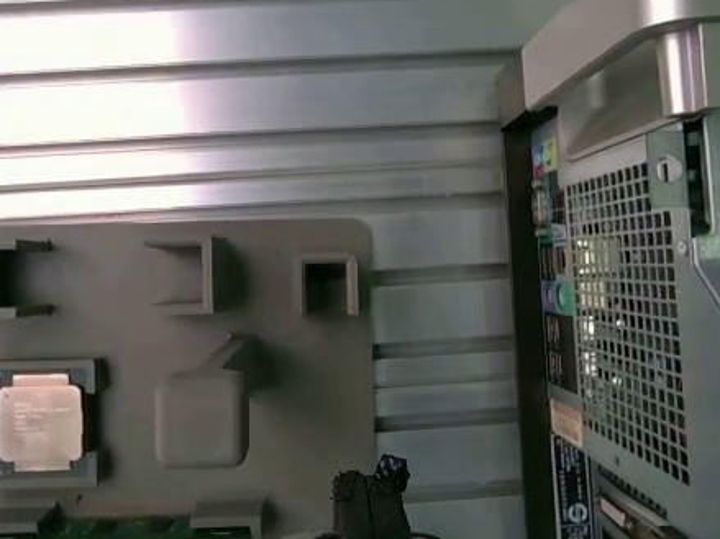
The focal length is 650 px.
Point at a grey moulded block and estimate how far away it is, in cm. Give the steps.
Position in the image: (202, 402)
Endpoints: (156, 399), (246, 403)
Size in pixels = √((246 - 156)² + (403 - 399)²) = 90 px
Real size ≈ 2.9 cm
Depth = focal length × real size / size in pixels = 650 × 2.9 / 90 = 20.9 cm
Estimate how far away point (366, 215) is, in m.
0.358
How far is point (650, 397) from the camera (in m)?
0.236
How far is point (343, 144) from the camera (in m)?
0.358
